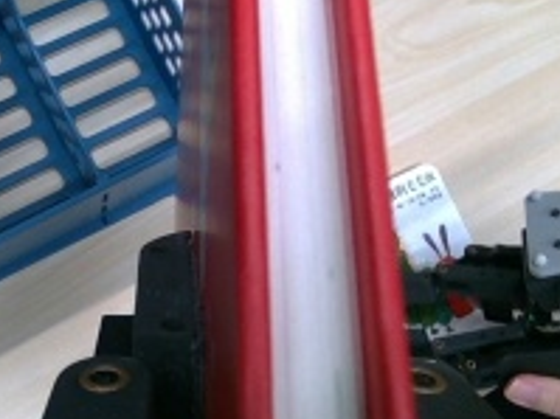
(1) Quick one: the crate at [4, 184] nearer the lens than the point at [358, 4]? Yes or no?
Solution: No.
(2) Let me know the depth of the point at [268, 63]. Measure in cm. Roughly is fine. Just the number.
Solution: 7
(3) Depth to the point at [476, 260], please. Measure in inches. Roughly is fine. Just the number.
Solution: 16
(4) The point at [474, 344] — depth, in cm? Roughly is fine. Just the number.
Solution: 36
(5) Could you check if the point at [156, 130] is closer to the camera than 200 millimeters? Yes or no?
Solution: No.
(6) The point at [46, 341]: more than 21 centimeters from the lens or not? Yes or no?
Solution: Yes.
